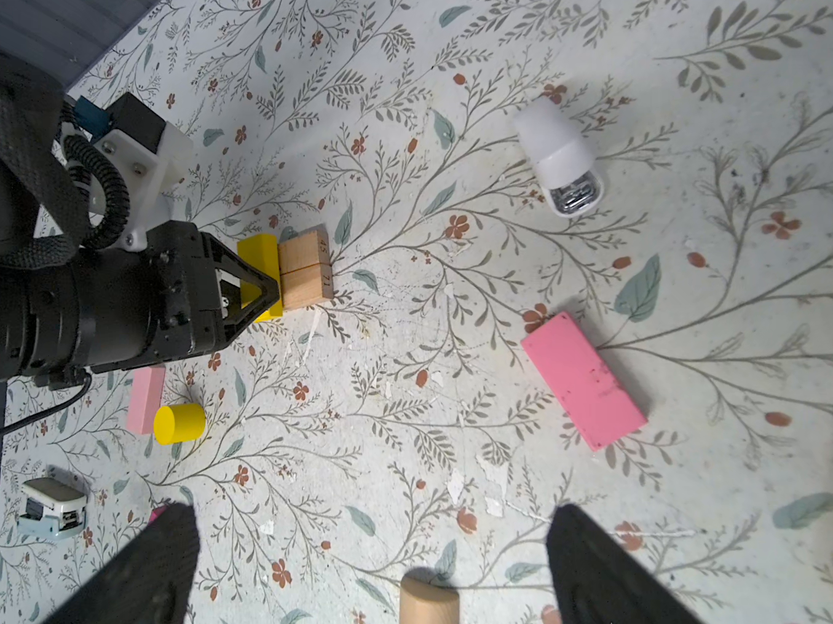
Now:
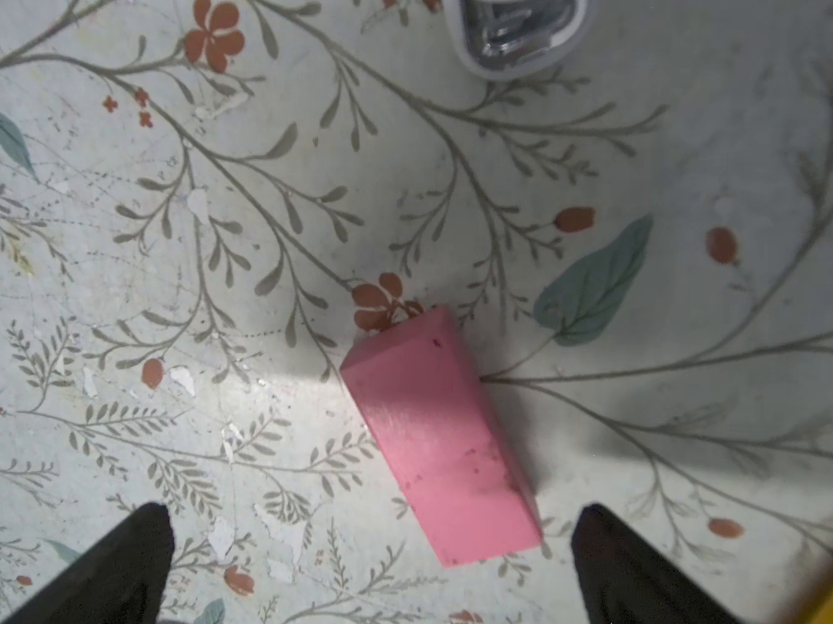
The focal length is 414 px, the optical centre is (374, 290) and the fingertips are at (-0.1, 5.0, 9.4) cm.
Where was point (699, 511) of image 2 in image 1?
[755, 409]
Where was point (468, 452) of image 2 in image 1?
[591, 371]
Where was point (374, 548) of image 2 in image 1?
[553, 476]
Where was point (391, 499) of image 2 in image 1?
[559, 435]
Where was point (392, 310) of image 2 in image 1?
[542, 320]
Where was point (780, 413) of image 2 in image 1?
[771, 336]
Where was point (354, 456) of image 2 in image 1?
[533, 409]
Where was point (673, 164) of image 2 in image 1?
[659, 232]
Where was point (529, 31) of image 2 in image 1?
[578, 198]
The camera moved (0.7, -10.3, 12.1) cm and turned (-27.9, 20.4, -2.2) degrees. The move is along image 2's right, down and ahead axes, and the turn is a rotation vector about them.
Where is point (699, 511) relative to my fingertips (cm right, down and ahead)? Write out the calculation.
Match in image 1: (755, 409)
Lens distortion: small
Without the rotation = (755, 409) rotated by (27.9, -20.4, 2.2) degrees = (538, 207)
Parallax in y = 207 - 511 = -304 px
Pixels from centre = 207 - 290 = -83 px
Depth = (focal length × move down - pixels from centre × move ahead) / parallax = (414 × (-10.3) - (-83) × 12.1) / (-304) = (-4264.2 - (-1004.3)) / (-304) = -3259.9 / (-304) = 10.7 cm
Right of the camera ≈ 8.5 cm
Down from the camera ≈ 5.4 cm
Offset = (right, down, depth) - fingertips = (8.5, 5.4, 10.7) - (-0.1, 5.0, 9.4) = (8.6, 0.4, 1.3) cm
Between the fingers? no
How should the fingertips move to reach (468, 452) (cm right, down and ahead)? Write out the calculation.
Match in image 1: (591, 371)
Lens distortion: small
Without the rotation = (591, 371) rotated by (27.9, -20.4, 2.2) degrees = (428, 170)
Parallax in y = 170 - 452 = -282 px
Pixels from centre = 170 - 290 = -120 px
Depth = (focal length × move down - pixels from centre × move ahead) / parallax = (414 × (-10.3) - (-120) × 12.1) / (-282) = (-4264.2 - (-1452)) / (-282) = -2812.2 / (-282) = 10.0 cm
Right of the camera ≈ 2.3 cm
Down from the camera ≈ 3.7 cm
Offset = (right, down, depth) - fingertips = (2.3, 3.7, 10.0) - (-0.1, 5.0, 9.4) = (2.4, -1.3, 0.6) cm
Between the fingers? maybe
